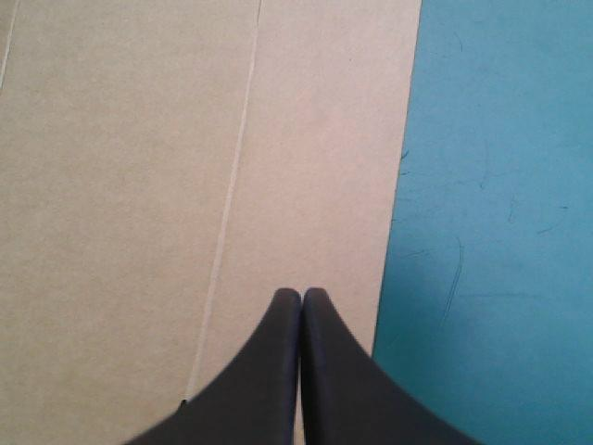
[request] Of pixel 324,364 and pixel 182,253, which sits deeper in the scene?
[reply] pixel 182,253
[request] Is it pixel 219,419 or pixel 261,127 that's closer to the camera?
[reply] pixel 219,419
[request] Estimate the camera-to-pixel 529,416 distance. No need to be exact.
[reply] 23 centimeters
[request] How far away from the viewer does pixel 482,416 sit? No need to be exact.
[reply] 24 centimeters
